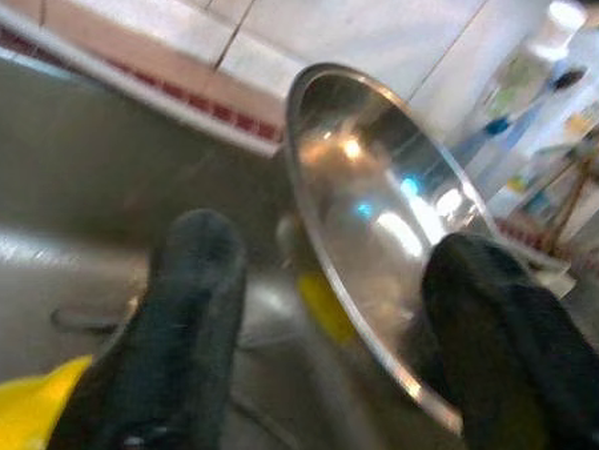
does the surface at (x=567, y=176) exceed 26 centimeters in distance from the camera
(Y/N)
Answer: Y.
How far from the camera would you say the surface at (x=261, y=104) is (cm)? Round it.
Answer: 43
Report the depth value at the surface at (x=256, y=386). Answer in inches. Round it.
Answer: 16
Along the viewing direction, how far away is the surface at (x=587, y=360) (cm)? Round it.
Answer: 7
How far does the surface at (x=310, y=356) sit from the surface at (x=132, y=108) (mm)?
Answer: 254
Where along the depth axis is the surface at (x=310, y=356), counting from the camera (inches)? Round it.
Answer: 18
